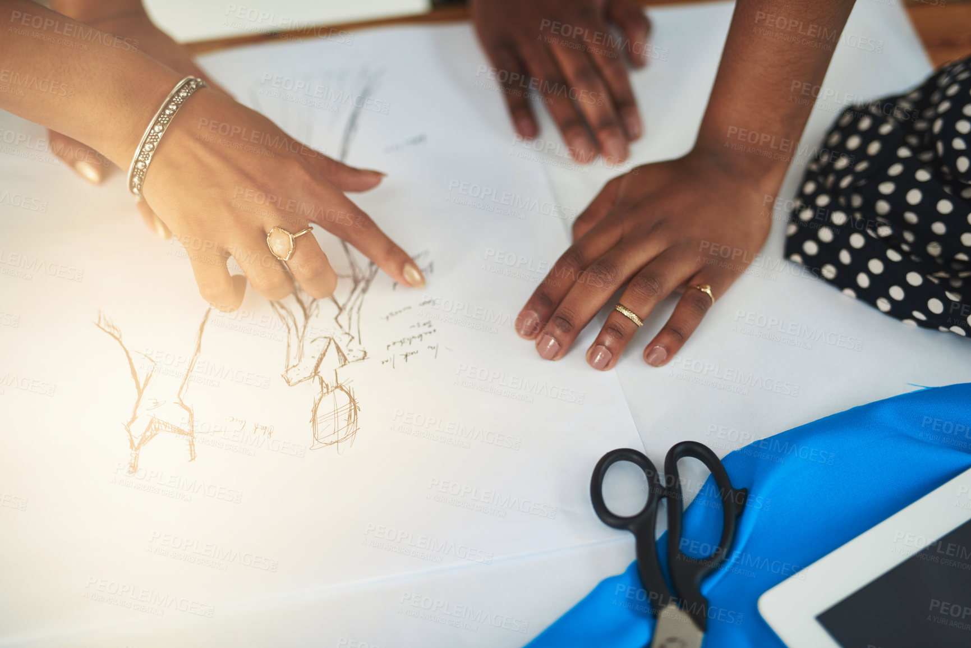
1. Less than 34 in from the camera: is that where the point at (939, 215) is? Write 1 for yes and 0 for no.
1
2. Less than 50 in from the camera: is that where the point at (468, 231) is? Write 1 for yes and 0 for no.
1
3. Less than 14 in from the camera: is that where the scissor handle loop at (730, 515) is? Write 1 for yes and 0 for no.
0
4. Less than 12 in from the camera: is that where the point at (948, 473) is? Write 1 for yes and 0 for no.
0
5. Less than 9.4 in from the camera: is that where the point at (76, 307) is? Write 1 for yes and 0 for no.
0
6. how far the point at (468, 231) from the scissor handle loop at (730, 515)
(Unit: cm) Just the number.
31.5
